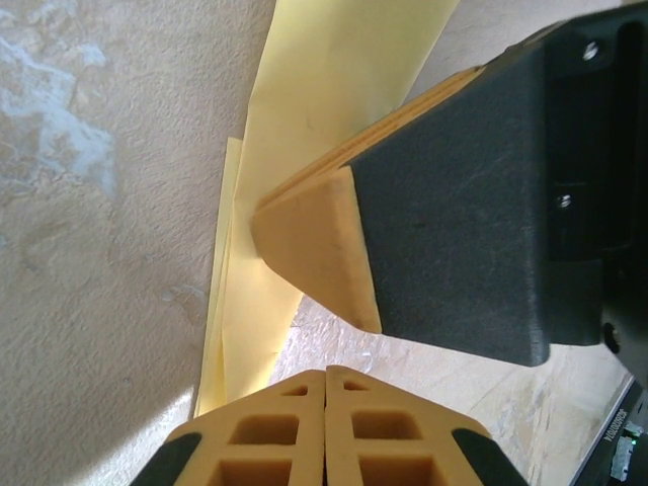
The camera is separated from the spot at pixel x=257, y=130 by 10 cm.
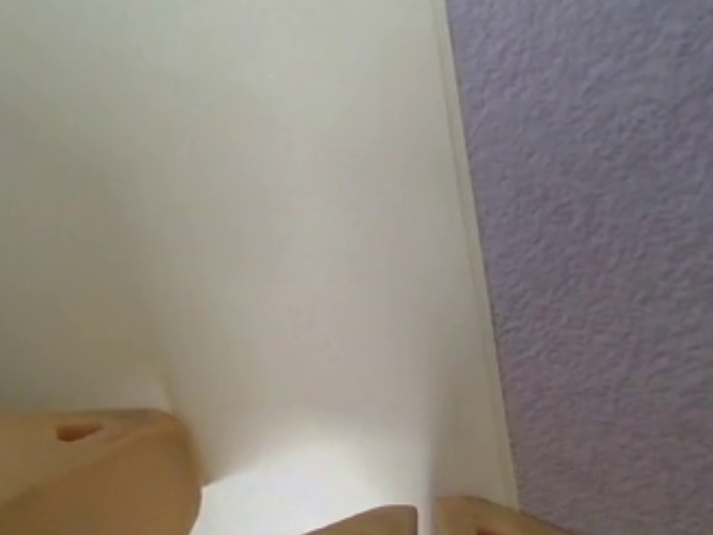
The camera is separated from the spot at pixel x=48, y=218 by 11 cm.
